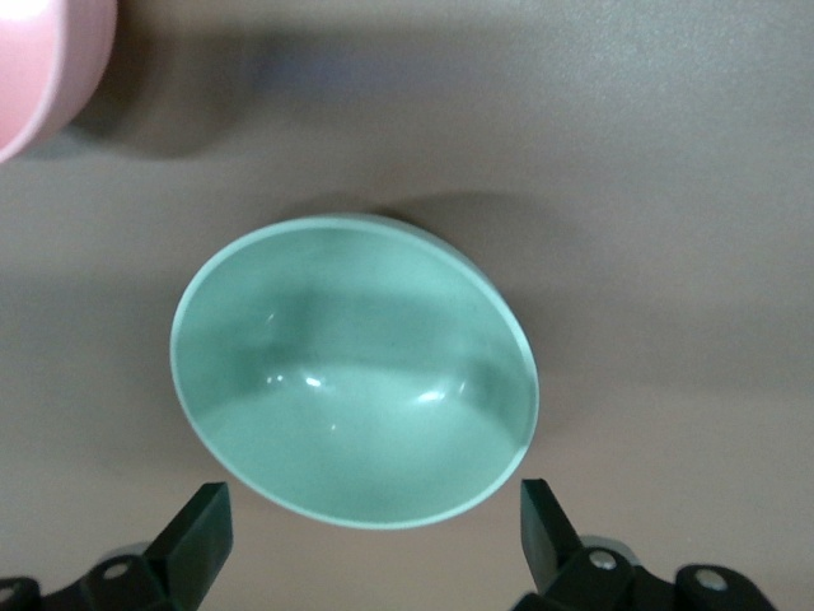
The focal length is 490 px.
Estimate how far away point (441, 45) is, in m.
0.18
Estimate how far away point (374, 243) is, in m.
0.21
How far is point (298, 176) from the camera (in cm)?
20.7
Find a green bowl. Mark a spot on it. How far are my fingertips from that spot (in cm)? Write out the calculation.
Where the fingertips would meet: pixel (377, 486), depth ≈ 16.4 cm
Green bowl: pixel (354, 372), depth ≈ 23.8 cm
Forward = object depth - fingertip depth = 23.8 - 16.4 = 7.4 cm
Right of the fingertips ≈ -1.6 cm
Down from the fingertips ≈ -2.8 cm
Distance = sqrt(forward^2 + right^2 + down^2) = sqrt(7.4^2 + (-1.6)^2 + (-2.8)^2) = 8.1 cm
